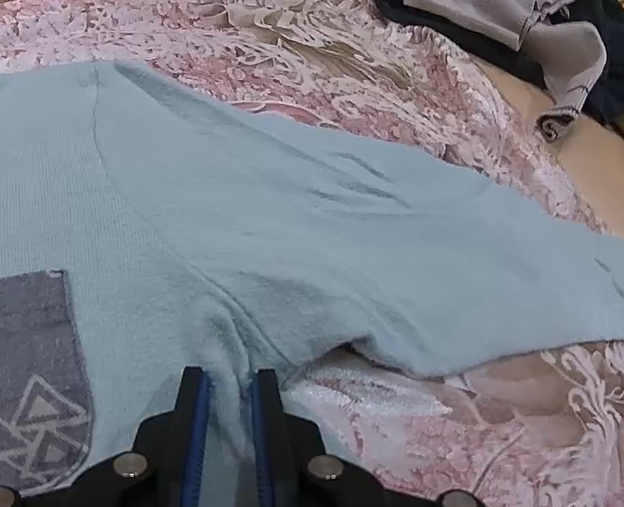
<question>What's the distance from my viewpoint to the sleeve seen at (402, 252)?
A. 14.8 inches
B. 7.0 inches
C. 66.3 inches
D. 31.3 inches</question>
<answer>B.</answer>
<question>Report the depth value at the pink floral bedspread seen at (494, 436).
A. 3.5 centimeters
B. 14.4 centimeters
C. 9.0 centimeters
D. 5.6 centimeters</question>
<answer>B.</answer>
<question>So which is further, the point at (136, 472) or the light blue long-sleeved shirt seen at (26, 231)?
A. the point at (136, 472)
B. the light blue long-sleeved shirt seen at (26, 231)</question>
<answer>B.</answer>
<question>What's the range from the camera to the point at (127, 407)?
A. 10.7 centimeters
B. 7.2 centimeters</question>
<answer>A.</answer>
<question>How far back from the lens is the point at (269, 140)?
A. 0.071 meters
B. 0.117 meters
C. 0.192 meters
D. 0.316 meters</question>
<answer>C.</answer>
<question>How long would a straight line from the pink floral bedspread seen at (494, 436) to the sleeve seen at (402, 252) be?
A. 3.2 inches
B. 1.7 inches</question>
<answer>A.</answer>
